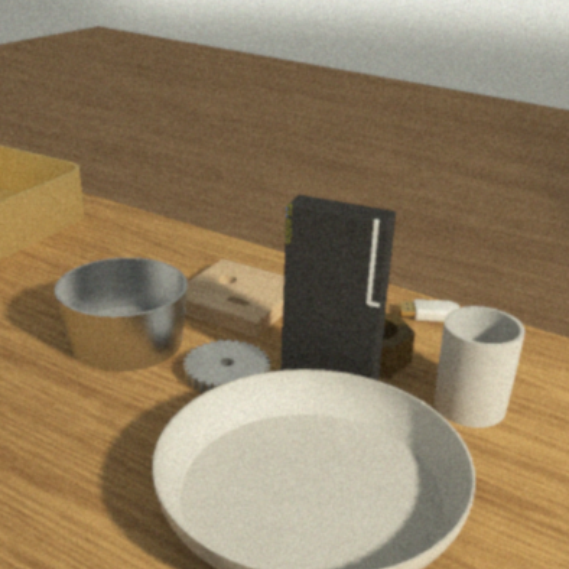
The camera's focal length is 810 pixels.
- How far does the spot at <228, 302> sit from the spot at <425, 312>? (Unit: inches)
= 4.8
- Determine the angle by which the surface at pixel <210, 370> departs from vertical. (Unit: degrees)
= 90
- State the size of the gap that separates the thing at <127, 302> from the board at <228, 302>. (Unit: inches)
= 0.4
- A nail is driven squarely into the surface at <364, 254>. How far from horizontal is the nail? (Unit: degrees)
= 0
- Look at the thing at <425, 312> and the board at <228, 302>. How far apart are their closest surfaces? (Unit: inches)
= 2.4
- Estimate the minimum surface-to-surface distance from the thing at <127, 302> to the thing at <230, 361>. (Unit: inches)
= 0.4
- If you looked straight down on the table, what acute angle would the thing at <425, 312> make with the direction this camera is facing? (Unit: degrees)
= 89
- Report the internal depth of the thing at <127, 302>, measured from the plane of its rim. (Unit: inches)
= 1.2
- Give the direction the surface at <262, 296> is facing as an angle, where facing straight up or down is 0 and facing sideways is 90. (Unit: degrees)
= 0
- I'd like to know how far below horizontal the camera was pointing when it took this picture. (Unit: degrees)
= 27
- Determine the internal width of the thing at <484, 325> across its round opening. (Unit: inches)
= 1.4
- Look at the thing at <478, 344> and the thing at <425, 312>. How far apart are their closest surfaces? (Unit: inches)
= 2.8
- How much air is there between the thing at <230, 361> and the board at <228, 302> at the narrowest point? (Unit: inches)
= 0.8
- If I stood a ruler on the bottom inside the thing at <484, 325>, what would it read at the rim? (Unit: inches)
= 1.7
